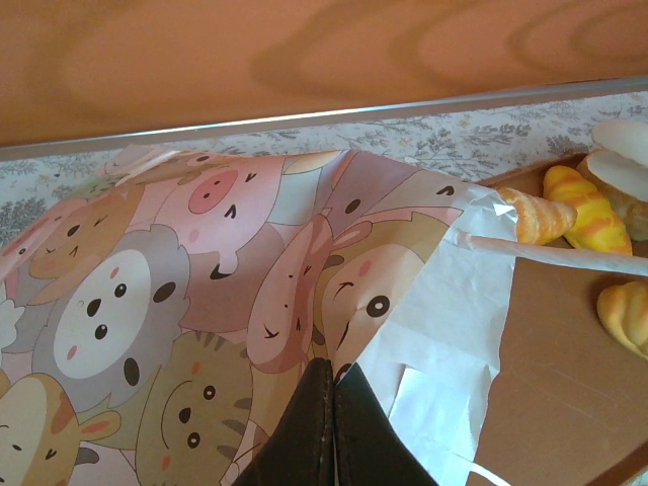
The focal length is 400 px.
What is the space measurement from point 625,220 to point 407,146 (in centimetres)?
23.8

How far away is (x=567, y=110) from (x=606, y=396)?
0.39m

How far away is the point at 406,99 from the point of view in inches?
21.15

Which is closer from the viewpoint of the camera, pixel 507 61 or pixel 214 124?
pixel 214 124

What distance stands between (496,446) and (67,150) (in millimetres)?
489

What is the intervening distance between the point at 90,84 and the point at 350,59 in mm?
284

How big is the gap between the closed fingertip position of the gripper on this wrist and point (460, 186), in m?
0.08

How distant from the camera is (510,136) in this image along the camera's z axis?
0.50m

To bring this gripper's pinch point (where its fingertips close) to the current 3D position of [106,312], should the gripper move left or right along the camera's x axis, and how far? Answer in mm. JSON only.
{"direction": "left", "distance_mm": 104}

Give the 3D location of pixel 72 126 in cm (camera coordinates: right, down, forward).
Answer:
(-28.0, -12.9, 43.3)

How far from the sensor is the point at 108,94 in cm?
41.6

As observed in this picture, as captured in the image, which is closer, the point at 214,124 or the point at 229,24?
the point at 229,24

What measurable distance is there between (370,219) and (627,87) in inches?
26.90

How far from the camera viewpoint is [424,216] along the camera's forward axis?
0.404 feet

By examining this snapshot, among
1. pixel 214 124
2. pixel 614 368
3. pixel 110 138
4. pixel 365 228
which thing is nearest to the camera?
pixel 365 228

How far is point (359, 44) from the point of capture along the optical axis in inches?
17.76

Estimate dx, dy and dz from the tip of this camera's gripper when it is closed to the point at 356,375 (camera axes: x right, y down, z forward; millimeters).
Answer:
(5, -6, -15)

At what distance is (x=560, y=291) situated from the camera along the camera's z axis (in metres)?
0.37

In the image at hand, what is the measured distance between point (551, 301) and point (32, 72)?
1.769 feet

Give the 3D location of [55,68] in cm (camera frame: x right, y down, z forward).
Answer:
(-26.2, -16.9, 38.0)

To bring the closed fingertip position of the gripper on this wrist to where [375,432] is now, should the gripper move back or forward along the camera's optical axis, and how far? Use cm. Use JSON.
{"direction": "back", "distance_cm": 3.5}

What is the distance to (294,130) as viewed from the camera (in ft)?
1.52

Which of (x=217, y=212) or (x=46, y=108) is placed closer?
(x=217, y=212)

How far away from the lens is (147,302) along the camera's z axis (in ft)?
0.58

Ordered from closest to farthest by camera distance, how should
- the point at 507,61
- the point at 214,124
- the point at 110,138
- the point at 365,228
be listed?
the point at 365,228
the point at 110,138
the point at 214,124
the point at 507,61

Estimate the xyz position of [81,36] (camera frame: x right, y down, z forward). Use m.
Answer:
(-0.227, -0.191, 0.364)

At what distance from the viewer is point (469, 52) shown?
0.50 m
